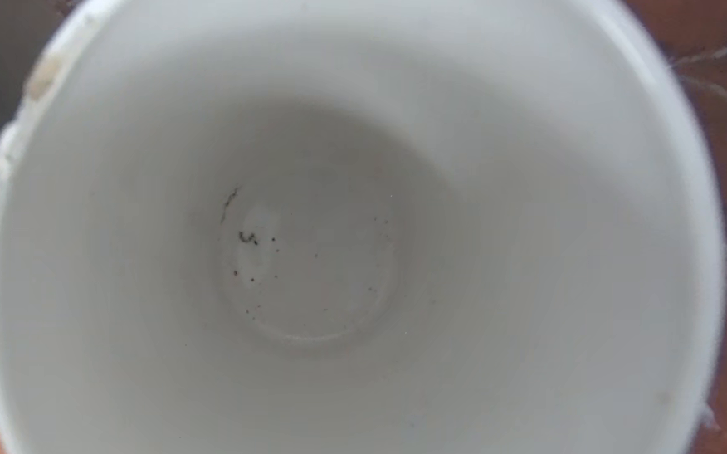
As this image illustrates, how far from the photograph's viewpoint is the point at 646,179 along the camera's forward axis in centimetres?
6.8

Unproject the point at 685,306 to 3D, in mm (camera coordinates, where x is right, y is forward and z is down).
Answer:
(32, 66, 8)

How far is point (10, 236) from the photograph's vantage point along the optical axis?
59 mm

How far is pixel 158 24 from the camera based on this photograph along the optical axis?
6.6cm

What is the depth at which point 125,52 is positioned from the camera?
65mm

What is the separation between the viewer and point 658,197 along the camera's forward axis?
0.07 metres

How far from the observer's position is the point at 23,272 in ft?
0.20

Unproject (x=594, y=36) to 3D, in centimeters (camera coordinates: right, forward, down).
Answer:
(2.3, 6.5, -1.8)

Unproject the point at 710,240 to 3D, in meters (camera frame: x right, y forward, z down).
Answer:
(0.034, 0.065, 0.002)

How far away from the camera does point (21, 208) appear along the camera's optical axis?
0.198 feet

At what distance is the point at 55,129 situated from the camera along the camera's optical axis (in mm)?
61

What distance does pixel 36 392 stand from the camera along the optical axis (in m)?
0.06
